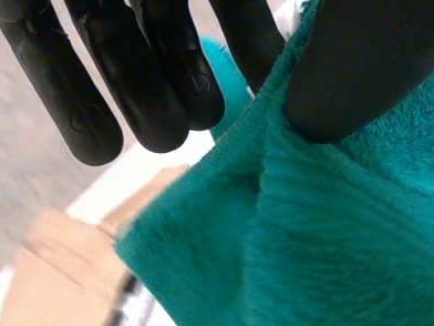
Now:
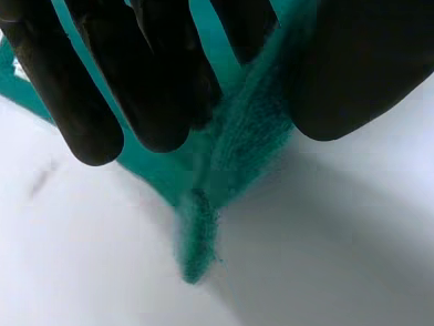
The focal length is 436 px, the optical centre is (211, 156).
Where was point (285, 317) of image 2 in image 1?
out of view
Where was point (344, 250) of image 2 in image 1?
out of view
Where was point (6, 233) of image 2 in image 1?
out of view
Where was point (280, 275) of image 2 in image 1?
out of view
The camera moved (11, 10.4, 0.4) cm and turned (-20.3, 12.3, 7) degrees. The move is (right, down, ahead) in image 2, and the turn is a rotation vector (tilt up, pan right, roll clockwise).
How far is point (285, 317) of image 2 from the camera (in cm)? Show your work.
In image 1: out of view, so can't triangulate
Depth by eye ≈ 20.2 cm
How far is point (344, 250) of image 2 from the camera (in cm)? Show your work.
In image 1: out of view, so can't triangulate
Depth by eye ≈ 20.0 cm
